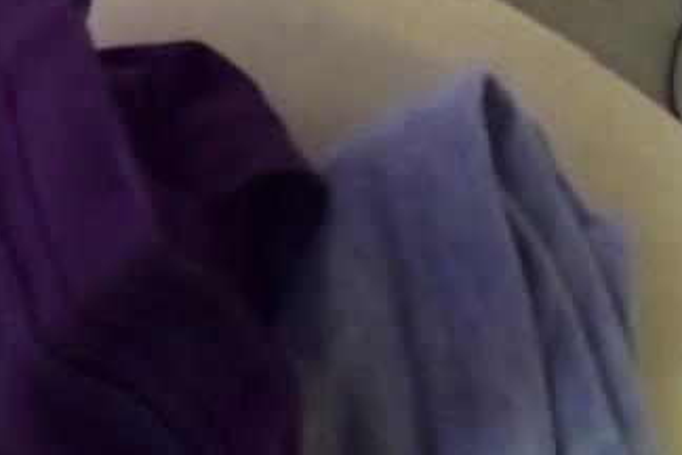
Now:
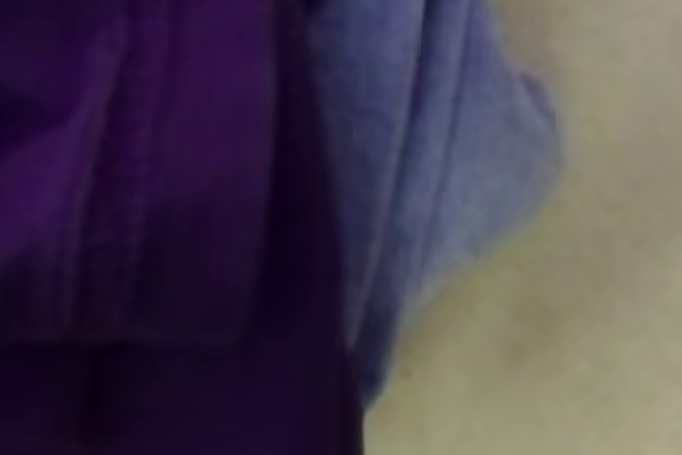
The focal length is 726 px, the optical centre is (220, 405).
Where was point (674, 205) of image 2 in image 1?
out of view
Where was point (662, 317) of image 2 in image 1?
out of view
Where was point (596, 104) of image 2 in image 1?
out of view
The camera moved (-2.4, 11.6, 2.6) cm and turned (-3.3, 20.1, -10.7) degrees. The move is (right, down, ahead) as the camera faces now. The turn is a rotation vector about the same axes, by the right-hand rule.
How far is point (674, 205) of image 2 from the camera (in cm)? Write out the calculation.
Same point in image 1: out of view, so can't triangulate
Depth by eye ~ 13.8 cm
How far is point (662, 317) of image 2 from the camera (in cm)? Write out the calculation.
Same point in image 1: out of view, so can't triangulate
Depth by eye ~ 14.2 cm
